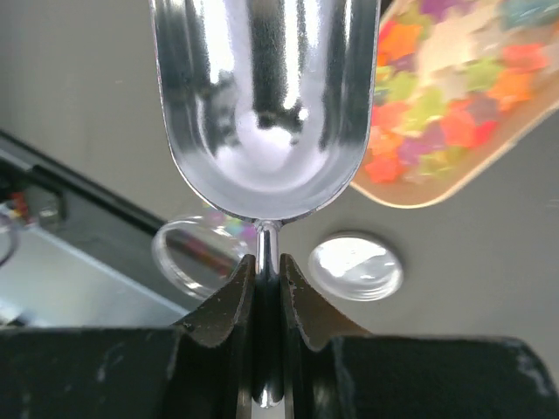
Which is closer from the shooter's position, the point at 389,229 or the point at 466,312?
the point at 389,229

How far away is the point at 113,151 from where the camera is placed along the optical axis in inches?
14.20

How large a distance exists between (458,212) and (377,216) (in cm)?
6.5

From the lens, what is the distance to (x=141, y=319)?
22.92 inches

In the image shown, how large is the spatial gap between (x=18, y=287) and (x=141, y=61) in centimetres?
61.4

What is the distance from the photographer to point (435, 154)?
0.233 m

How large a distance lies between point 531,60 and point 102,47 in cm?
31.1

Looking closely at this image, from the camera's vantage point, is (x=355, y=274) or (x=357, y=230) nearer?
(x=357, y=230)

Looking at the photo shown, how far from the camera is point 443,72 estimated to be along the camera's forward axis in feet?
0.684

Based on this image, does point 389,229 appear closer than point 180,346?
No

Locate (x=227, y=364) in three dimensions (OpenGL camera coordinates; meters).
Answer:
(-0.009, -0.025, -0.056)

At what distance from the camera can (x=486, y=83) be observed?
19.9cm

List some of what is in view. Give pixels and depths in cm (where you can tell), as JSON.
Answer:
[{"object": "lid", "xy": [357, 264], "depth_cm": 34.3}, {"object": "jar", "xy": [196, 253]}, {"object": "orange tub", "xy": [454, 105], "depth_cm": 21.2}, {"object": "scoop bowl", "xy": [262, 105], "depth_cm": 9.2}]

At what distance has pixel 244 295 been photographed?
0.097m

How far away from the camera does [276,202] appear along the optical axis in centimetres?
10.0

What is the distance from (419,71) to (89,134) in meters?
0.322

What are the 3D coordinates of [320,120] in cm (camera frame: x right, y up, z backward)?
(1.1, 2.5, -9.4)

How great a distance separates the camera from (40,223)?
1.595 feet
